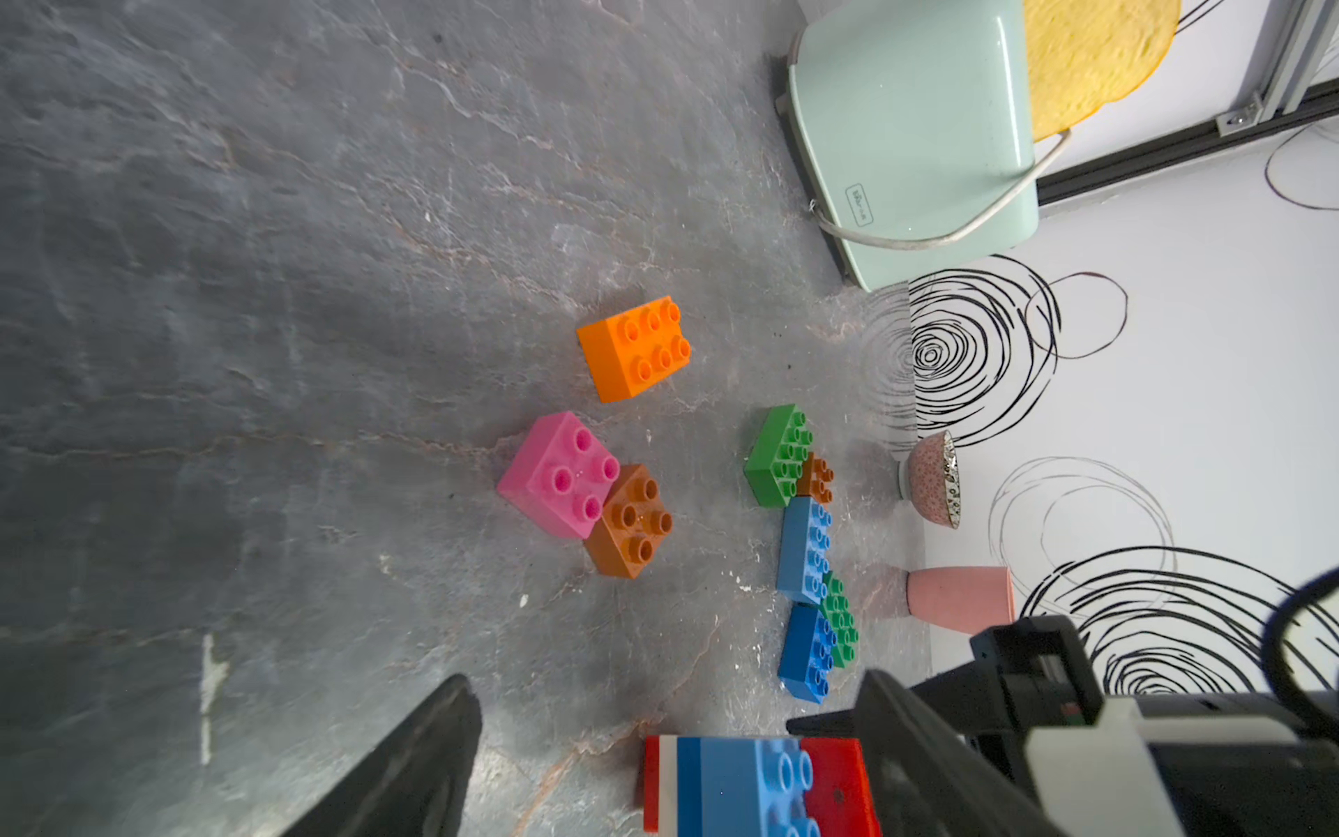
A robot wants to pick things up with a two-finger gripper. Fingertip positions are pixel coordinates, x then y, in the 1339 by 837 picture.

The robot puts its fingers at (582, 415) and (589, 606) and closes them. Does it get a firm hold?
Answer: Yes

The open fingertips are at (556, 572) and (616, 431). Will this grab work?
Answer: Yes

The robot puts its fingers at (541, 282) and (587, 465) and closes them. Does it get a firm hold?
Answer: No

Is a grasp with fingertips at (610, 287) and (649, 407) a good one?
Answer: Yes

